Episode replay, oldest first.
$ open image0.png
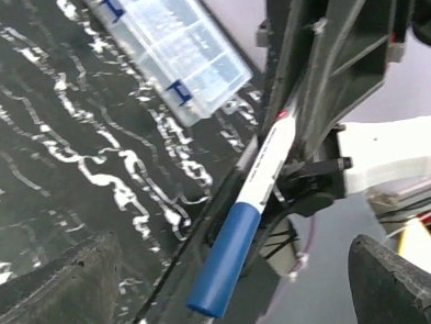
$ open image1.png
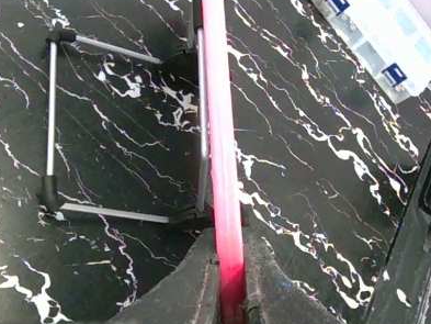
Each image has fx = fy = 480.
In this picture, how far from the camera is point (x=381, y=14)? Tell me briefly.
Roughly 63.0 centimetres from the viewpoint.
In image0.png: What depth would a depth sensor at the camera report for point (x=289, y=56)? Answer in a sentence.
It's about 19.8 centimetres away.
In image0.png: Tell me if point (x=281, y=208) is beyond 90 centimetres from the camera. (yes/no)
No
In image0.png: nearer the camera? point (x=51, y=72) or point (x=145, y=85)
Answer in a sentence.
Pretty sure it's point (x=51, y=72).
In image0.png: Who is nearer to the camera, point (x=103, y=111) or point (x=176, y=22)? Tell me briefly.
Point (x=103, y=111).
